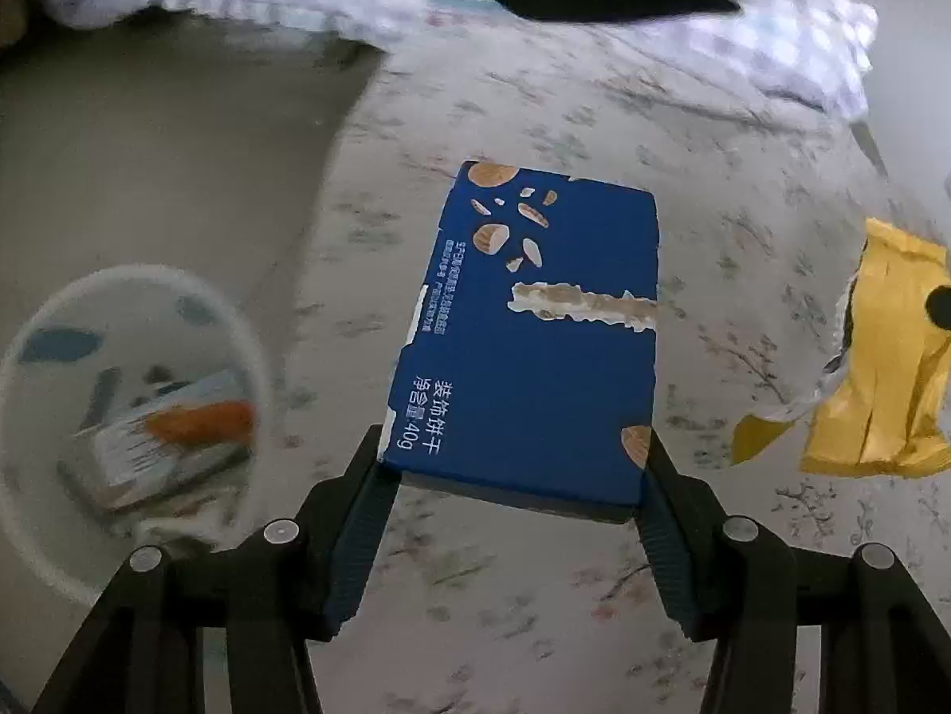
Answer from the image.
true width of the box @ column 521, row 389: 6 centimeters
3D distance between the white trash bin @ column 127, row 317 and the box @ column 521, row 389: 27 centimeters
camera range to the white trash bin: 23 centimeters
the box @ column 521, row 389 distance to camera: 11 centimeters
